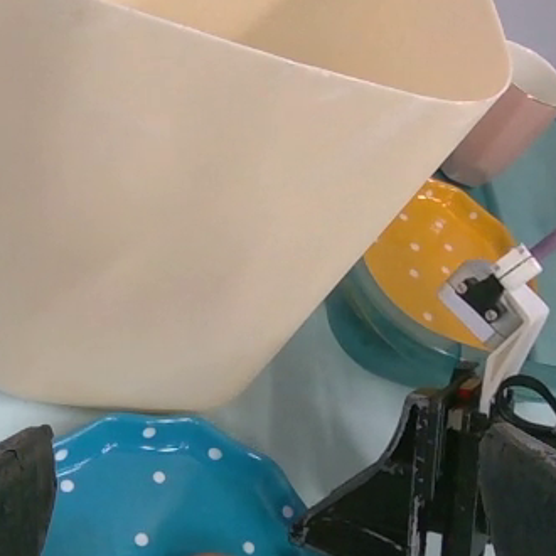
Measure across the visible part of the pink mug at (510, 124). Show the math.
Physical size ≈ 12.1 cm
Opposite edges: (478, 186), (545, 59)
Size in pixels = √((545 − 478)² + (186 − 59)²) = 144 px
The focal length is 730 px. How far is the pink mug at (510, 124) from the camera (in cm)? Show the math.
Distance from the camera = focal length × physical size / size in pixels = 730 × 12.1 / 144 = 61.3 cm
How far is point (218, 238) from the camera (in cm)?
29.2
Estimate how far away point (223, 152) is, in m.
0.250
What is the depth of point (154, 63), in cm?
21.8
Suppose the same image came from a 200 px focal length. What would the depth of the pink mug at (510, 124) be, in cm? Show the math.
Distance from the camera = focal length × physical size / size in pixels = 200 × 12.1 / 144 = 16.8 cm
